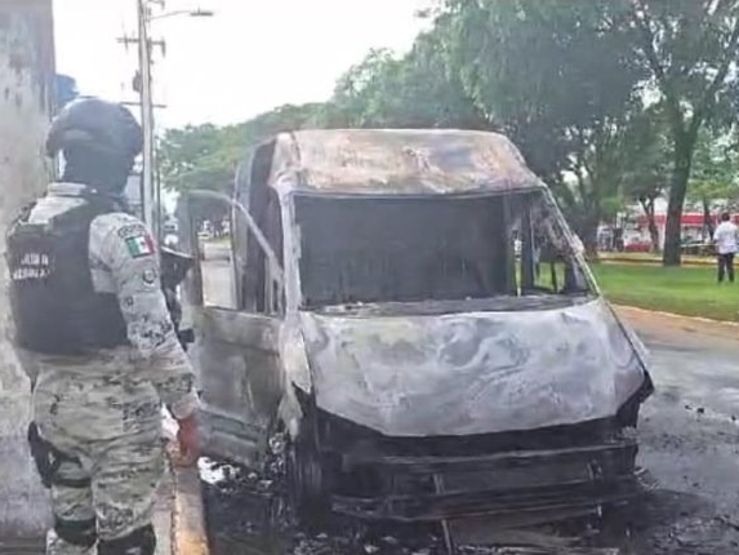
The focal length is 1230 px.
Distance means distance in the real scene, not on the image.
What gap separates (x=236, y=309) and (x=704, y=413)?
13.0ft

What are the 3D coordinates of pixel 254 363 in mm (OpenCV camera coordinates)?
(-614, 458, 6596)

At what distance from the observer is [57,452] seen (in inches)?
153

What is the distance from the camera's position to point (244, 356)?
265 inches

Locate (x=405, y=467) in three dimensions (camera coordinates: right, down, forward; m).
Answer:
(0.16, 0.84, 5.43)

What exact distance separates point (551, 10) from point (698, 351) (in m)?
16.6

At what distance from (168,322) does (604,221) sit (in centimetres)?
6242

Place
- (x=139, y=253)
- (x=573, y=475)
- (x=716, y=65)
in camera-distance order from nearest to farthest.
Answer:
(x=139, y=253) → (x=573, y=475) → (x=716, y=65)

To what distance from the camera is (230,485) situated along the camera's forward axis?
7.13 metres

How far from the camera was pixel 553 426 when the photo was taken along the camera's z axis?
5.66 metres

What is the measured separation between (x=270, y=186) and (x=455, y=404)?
216cm

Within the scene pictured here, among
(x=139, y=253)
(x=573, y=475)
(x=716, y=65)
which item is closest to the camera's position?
(x=139, y=253)

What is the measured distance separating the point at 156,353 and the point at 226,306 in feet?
13.3

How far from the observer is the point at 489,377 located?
5.64 m

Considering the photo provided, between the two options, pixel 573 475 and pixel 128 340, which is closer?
pixel 128 340

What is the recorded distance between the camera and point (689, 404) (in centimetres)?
1000

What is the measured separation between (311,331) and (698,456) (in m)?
3.28

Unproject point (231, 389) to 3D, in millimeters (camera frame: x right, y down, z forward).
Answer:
(-763, 617, 6821)

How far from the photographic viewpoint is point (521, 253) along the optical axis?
7.62 meters

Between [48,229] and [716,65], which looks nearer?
[48,229]

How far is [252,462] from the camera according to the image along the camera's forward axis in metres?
6.64

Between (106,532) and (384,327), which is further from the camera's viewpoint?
(384,327)

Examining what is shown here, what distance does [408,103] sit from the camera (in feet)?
136
